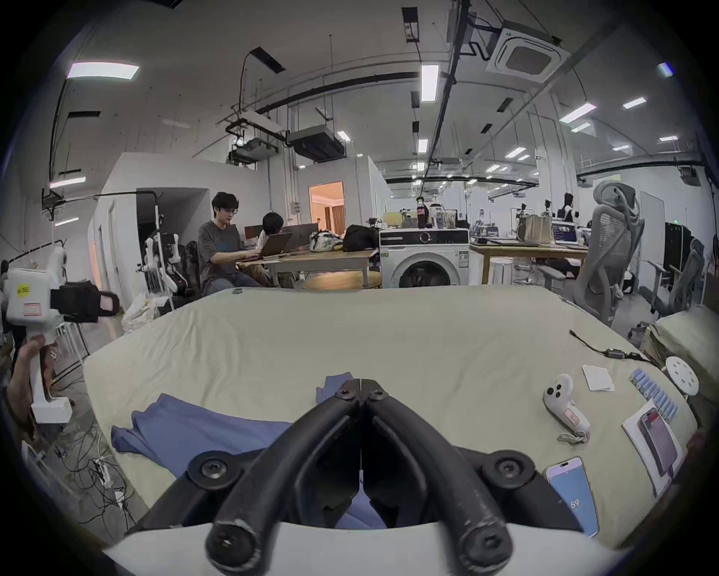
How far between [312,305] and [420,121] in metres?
8.358

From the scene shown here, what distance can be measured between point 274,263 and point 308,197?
554.9 cm

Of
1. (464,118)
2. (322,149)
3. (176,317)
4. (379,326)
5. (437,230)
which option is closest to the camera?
(379,326)

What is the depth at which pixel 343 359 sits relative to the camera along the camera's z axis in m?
0.497

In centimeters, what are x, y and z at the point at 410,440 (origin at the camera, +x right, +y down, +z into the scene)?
(1.8, 5.5, 6.3)

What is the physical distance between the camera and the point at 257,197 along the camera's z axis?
5365 mm

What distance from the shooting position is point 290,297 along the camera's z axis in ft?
3.443

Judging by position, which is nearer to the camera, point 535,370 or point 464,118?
point 535,370

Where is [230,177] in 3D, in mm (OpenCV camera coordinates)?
(-3365, -2876, 4395)

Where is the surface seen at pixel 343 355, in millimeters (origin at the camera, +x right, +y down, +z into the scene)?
(-41, 167, 514)

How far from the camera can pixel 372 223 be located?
2.609 metres

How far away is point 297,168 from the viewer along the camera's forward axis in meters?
5.890

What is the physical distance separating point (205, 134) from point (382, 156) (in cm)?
650.9

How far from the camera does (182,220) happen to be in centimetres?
411.1

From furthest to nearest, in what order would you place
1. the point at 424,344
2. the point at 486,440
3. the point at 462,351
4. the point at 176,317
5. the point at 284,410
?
1. the point at 176,317
2. the point at 424,344
3. the point at 462,351
4. the point at 284,410
5. the point at 486,440

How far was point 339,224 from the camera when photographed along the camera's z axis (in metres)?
6.405

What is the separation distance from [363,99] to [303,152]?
2.724 m

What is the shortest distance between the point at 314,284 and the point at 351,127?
7.479 meters

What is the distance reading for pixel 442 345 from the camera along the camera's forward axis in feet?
1.675

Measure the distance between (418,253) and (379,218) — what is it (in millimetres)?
5862

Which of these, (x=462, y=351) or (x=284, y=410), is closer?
(x=284, y=410)

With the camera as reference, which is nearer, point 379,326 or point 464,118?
point 379,326

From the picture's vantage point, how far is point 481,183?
6.548m
